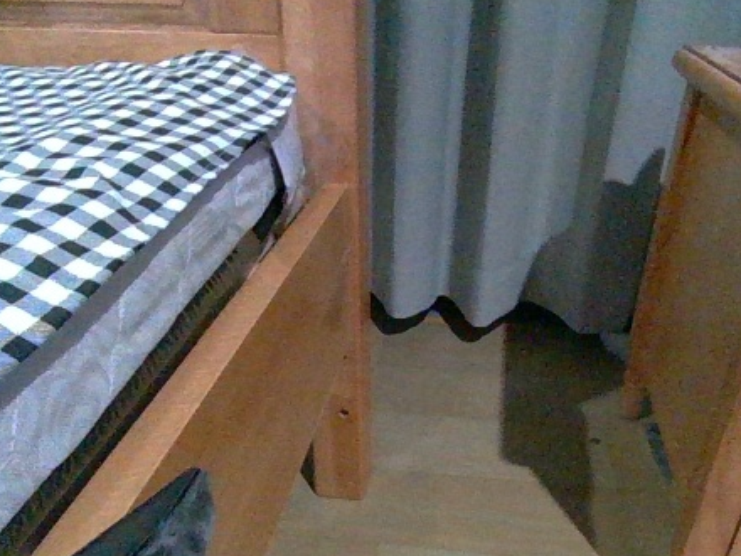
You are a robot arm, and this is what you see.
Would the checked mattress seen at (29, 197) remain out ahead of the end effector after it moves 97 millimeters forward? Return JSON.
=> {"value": true}
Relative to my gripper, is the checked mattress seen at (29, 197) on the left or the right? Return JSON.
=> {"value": "left"}
